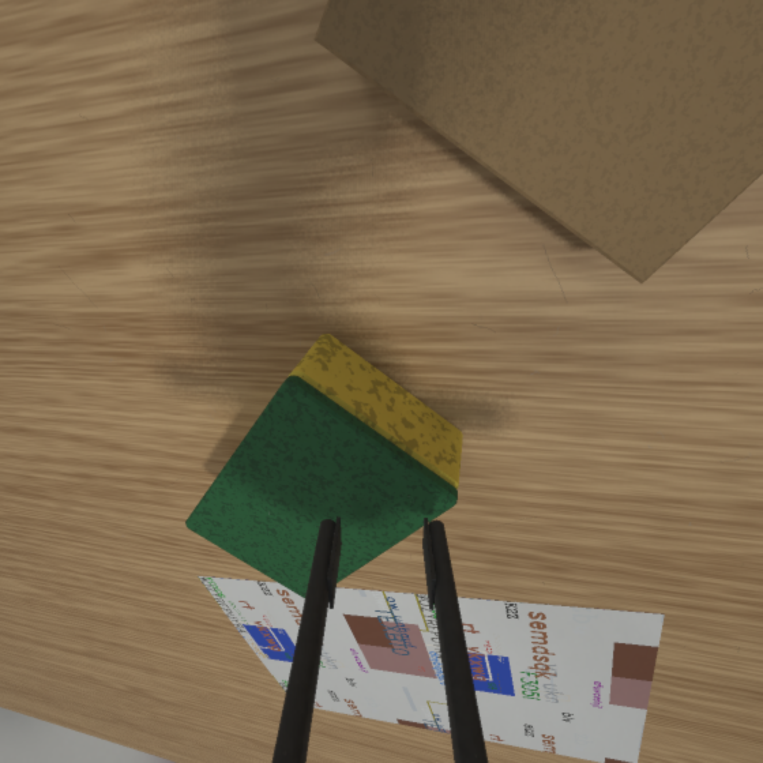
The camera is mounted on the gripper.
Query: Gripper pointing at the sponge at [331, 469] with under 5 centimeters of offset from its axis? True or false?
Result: true
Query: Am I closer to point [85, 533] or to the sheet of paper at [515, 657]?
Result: the sheet of paper
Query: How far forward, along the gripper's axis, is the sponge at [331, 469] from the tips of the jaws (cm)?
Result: 1.8 centimeters
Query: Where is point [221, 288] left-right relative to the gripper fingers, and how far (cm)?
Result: left: 6.4 centimeters
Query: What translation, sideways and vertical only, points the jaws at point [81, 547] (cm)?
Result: left: 23.8 centimeters and down: 14.8 centimeters
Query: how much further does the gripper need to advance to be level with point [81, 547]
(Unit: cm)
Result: 13.3 centimeters
